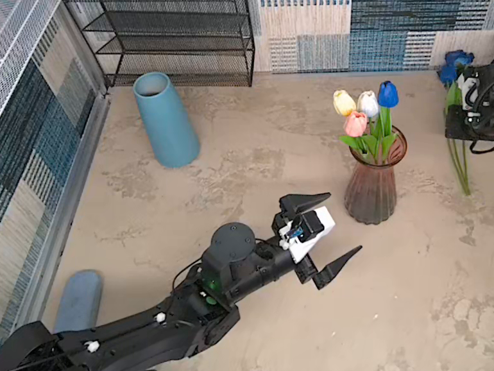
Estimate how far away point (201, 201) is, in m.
1.008
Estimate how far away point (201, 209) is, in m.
0.999
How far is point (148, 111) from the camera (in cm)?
94.5
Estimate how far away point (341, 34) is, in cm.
120.3
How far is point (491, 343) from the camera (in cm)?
83.1
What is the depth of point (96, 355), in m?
0.473
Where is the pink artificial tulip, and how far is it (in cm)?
(356, 124), 74.2 cm
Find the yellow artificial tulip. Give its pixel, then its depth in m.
(340, 99), 0.769 m
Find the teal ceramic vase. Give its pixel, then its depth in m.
(175, 143), 1.006 m
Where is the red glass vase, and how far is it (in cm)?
(370, 194), 102.0 cm
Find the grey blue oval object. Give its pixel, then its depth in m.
(79, 304), 0.838 m
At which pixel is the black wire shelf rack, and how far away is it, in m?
(178, 11), 1.130 m
